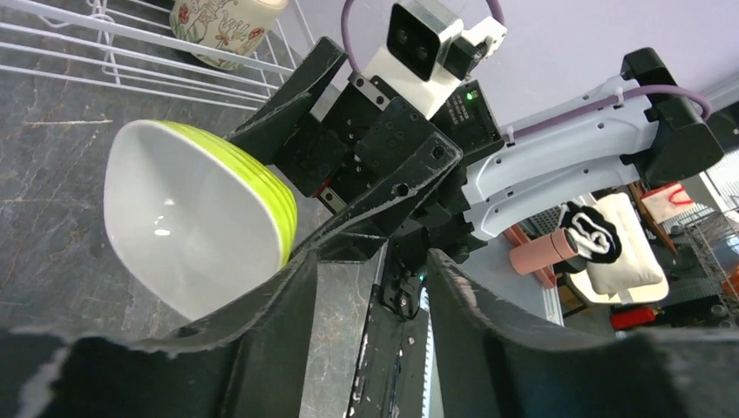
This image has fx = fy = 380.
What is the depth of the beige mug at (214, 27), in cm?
46.2
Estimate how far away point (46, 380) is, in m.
0.03
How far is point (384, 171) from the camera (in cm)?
25.7
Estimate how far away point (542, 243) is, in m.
0.83
